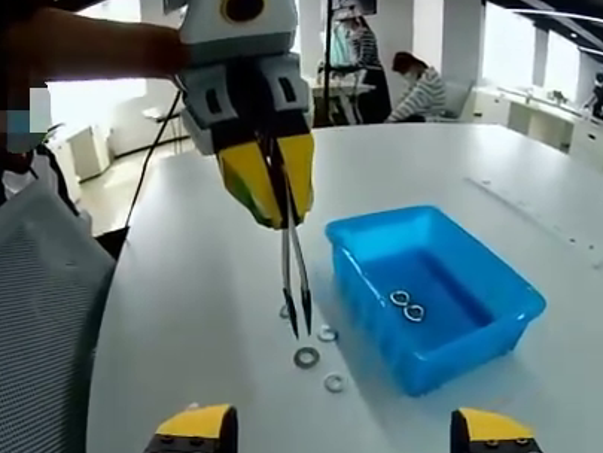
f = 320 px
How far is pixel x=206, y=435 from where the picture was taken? 0.08 metres
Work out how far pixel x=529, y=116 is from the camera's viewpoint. 2.43 metres
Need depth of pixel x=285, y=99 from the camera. 0.18 metres
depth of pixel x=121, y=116 3.72 metres
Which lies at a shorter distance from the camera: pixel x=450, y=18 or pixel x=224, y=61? pixel x=224, y=61
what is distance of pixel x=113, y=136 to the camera 3.81 metres
